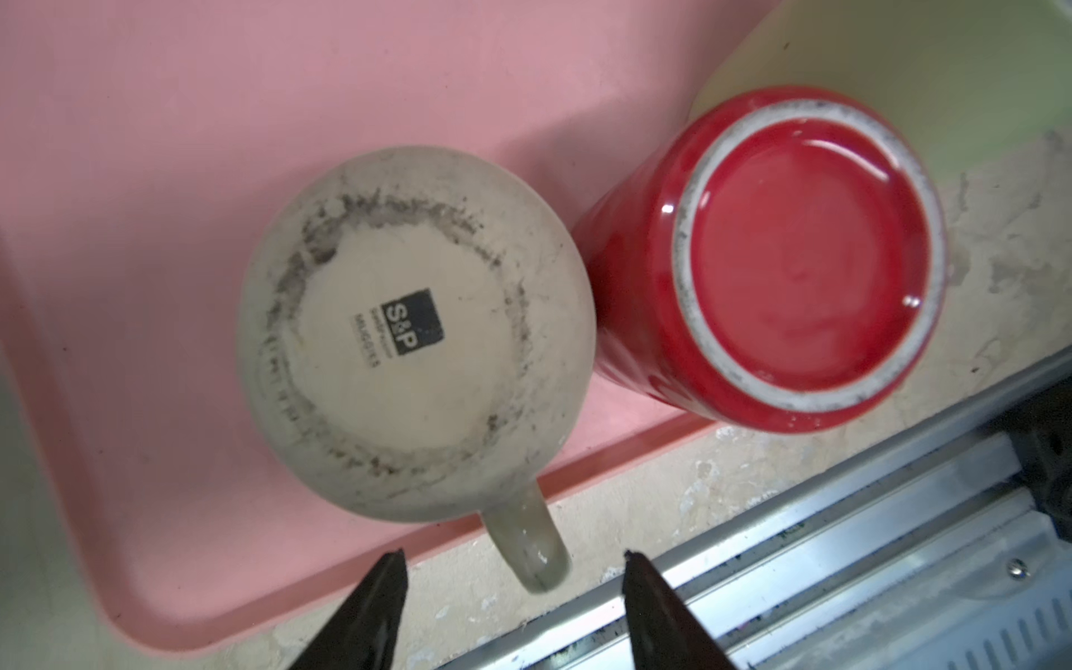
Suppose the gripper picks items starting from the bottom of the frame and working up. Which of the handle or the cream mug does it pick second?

the cream mug

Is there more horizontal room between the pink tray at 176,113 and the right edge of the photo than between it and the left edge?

yes

